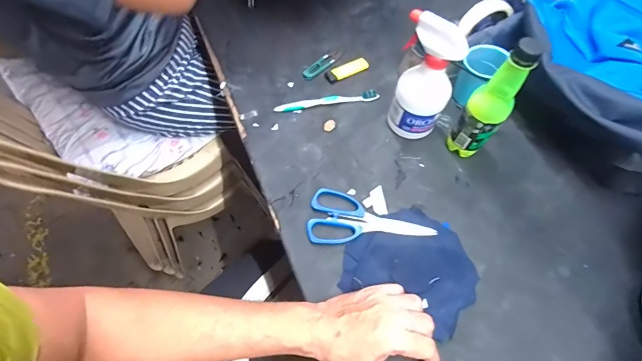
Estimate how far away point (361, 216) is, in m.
0.483
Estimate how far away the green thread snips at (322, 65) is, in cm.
62.0
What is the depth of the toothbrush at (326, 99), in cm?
58.0
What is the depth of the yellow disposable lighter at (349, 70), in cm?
61.3
